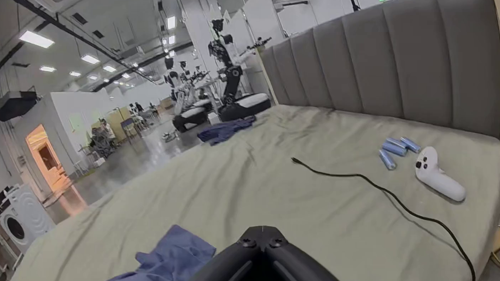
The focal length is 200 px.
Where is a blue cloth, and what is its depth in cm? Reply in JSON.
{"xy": [218, 133], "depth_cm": 102.1}
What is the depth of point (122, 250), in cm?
40.7
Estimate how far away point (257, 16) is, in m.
2.72
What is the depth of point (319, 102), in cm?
84.2
